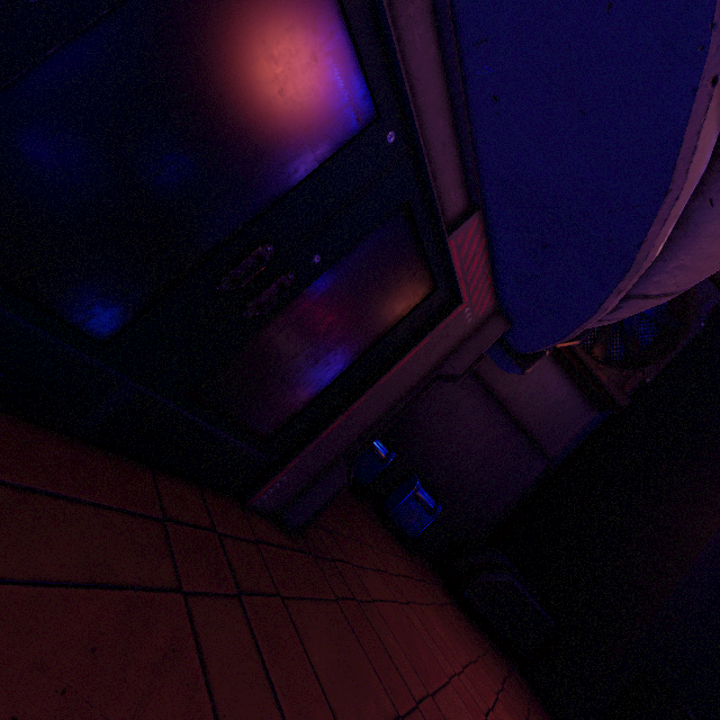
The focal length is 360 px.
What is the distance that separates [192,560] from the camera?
6.62 ft

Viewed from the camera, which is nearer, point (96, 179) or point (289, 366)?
point (96, 179)

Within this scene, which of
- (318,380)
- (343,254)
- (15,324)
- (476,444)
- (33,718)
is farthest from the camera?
(476,444)

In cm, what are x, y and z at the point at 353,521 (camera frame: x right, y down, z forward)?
(-10, 255, 569)

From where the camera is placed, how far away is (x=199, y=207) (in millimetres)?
1763

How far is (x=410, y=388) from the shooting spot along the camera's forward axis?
347cm

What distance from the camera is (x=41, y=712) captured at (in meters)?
1.03

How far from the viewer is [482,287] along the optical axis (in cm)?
325

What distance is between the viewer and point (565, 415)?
31.6 feet

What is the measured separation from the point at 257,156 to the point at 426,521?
8016 millimetres

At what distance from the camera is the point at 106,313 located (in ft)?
5.82

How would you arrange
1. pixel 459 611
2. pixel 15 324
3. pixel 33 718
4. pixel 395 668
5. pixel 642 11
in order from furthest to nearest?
pixel 459 611, pixel 395 668, pixel 15 324, pixel 642 11, pixel 33 718

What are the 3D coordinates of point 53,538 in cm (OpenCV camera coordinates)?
(-124, 72, 145)

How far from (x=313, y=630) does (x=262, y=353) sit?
1934 millimetres

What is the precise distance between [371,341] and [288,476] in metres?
1.37

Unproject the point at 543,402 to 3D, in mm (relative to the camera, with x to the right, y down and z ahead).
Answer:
(4890, 1122, 9570)

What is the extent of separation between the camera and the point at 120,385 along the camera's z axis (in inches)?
77.3

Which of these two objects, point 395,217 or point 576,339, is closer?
point 395,217

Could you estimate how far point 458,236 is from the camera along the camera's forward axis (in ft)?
8.96

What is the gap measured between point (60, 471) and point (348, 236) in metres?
1.97

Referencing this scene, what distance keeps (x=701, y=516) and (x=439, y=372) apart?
867 centimetres

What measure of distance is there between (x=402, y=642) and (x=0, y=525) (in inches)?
143

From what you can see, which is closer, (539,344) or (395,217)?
(395,217)
